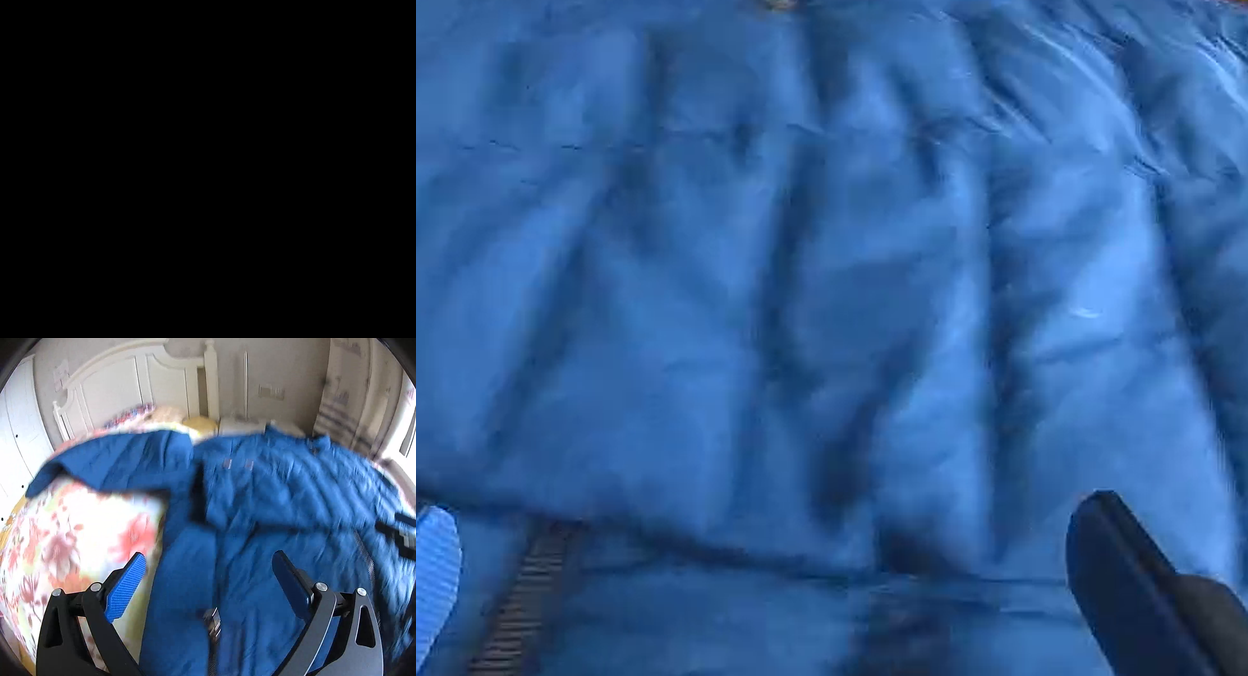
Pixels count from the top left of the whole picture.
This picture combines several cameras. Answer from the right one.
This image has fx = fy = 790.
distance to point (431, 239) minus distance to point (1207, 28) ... -72 mm
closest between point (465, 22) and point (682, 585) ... point (682, 585)
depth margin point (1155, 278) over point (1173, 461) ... 32 mm
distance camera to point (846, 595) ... 139 mm
